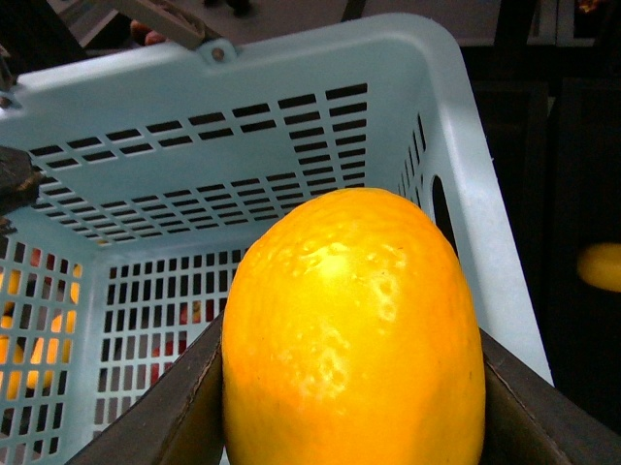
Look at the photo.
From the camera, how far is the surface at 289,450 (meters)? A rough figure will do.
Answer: 0.06
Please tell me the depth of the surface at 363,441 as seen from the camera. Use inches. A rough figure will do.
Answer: 2
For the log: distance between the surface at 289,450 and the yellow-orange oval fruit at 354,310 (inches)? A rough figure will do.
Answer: 1
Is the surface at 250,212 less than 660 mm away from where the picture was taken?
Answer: yes
